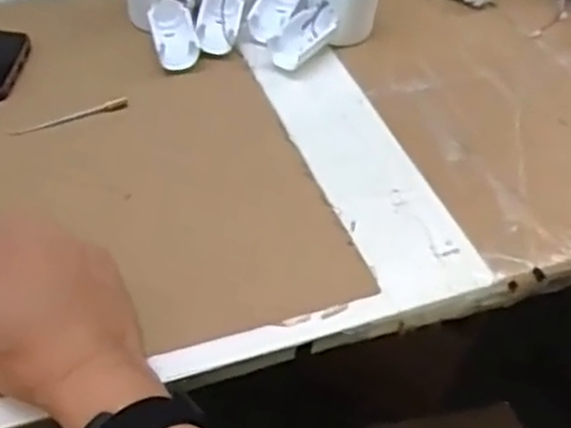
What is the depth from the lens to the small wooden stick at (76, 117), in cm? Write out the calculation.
Edge pixels: (19, 136), (129, 100)
True size across the line of sight ≈ 8.8 cm
Size in the image = √((129 − 19)² + (136 − 100)²) = 116 px
Focal length ≈ 750 px
Depth = focal length × true size ÷ size in the image = 750 × 8.8 ÷ 116 = 56.9 cm
